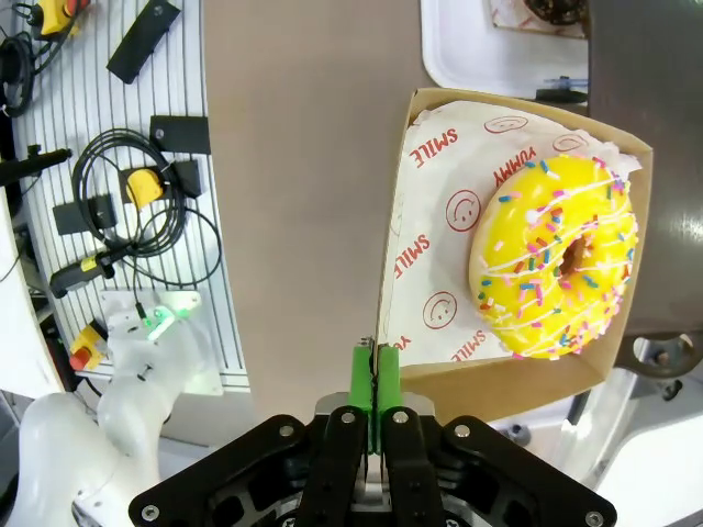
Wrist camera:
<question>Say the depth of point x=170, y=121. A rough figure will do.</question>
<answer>0.56 metres</answer>
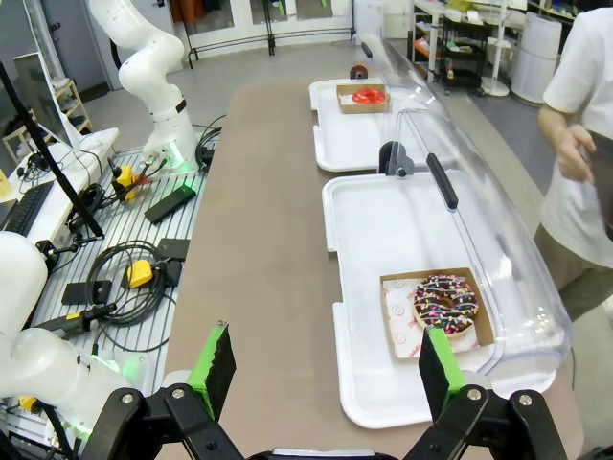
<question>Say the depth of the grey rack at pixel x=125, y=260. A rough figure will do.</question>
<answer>0.80 metres</answer>
